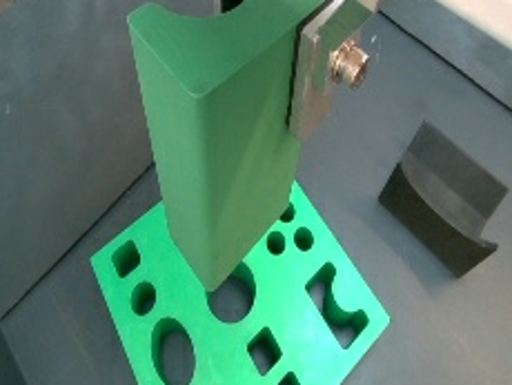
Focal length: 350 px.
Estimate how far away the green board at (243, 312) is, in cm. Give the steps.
Real size ~ 24.2 cm
Opposite edges: (128, 357), (354, 269)
Size in the image = sqrt((354 - 128)**2 + (357 - 269)**2) = 243 px
Distance from the camera = focal length * real size / size in the image = 350 * 24.2 / 243 = 34.9 cm
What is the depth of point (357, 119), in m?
0.523
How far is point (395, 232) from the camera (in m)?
0.450
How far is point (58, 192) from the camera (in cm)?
37.7
